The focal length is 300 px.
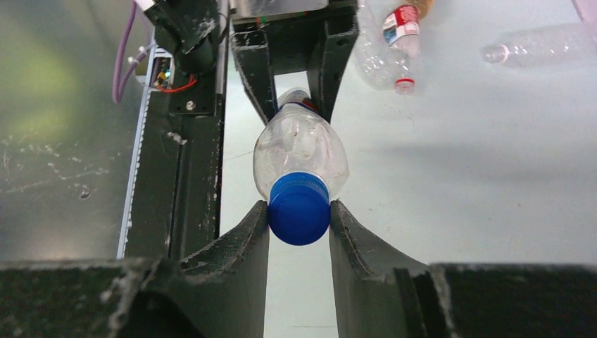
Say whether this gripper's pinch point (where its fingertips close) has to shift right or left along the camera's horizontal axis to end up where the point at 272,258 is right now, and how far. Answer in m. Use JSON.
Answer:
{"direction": "left", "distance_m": 0.038}

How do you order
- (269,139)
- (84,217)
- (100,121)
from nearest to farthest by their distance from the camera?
(269,139)
(84,217)
(100,121)

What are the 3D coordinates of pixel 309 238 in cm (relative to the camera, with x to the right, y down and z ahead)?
(0.4, 3.1, 13.8)

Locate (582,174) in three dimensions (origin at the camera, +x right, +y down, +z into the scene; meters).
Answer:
(0.456, 0.008, 0.486)

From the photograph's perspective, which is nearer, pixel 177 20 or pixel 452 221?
pixel 177 20

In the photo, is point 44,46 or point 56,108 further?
point 44,46

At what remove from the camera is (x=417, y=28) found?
50.1 centimetres

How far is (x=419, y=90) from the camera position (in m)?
0.525

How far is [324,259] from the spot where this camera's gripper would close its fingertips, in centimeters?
29.2

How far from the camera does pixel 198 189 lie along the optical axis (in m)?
0.443

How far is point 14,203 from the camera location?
0.422m

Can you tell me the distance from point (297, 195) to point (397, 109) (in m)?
0.425

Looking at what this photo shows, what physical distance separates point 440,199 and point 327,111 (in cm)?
30.9

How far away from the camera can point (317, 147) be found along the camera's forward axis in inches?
6.87

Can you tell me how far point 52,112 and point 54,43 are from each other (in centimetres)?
14.1

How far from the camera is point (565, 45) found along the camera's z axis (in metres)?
0.558

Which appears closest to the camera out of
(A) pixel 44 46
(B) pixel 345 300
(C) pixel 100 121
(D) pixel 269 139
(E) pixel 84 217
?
(B) pixel 345 300

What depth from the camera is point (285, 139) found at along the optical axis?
0.180 metres

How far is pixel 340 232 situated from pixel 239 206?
350mm

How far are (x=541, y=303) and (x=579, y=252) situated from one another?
571 millimetres

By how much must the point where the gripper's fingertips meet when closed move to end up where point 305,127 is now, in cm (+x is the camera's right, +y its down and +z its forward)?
(0.3, -4.4, 3.5)

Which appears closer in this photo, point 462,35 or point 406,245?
point 406,245

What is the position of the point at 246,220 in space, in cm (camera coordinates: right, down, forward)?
(-2.1, 1.9, 11.6)

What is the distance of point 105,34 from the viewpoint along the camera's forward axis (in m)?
0.533

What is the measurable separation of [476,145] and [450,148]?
47 mm

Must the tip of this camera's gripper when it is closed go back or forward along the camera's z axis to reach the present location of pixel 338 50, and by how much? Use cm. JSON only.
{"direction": "forward", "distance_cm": 4.6}

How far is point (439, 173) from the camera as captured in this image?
47.3 centimetres
